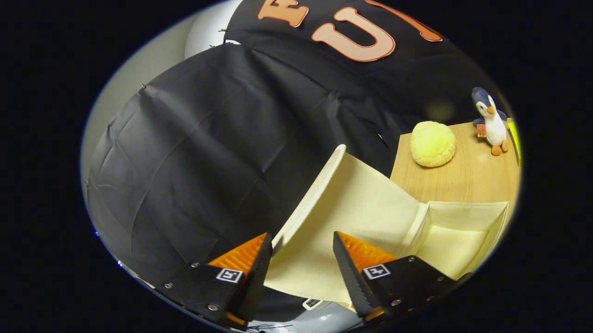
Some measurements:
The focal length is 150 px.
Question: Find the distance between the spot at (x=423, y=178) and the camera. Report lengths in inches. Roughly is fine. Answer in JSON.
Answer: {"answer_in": 15}

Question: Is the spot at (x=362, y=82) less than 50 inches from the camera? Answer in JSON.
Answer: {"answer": true}

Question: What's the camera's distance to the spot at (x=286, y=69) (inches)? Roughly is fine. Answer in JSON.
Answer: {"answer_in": 25}

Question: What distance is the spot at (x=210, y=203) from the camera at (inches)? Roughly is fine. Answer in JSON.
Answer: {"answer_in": 20}

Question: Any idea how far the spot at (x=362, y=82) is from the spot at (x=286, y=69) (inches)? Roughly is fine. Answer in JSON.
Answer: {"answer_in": 16}

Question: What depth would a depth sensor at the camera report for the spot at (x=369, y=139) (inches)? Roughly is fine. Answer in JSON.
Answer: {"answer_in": 32}

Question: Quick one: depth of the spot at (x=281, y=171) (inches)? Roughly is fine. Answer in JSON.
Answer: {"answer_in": 25}

